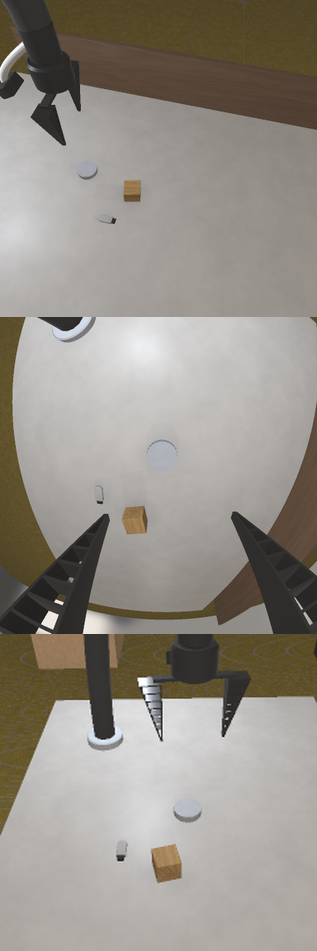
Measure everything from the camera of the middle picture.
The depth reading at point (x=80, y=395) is 9.5 inches.
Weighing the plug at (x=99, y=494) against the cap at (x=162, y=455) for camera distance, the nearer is the cap.
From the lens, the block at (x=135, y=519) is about 12.0 inches away.
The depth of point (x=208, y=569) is 18.5 inches.
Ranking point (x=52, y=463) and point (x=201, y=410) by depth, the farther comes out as point (x=52, y=463).
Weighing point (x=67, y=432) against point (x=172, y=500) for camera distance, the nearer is point (x=67, y=432).
